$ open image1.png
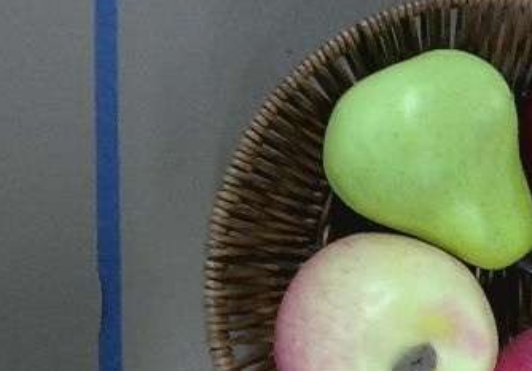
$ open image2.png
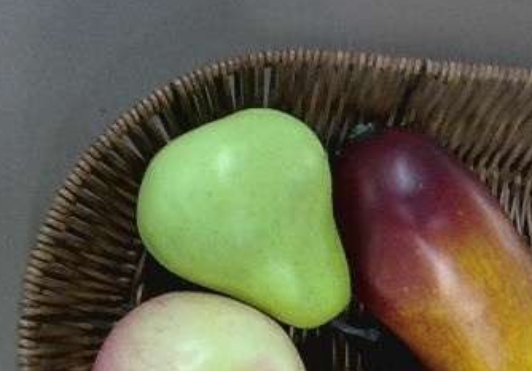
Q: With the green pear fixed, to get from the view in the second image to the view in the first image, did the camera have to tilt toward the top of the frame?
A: no
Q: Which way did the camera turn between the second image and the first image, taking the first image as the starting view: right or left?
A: right
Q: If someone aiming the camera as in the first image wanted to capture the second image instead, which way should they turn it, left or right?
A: right
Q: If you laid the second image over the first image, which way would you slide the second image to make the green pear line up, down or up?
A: up
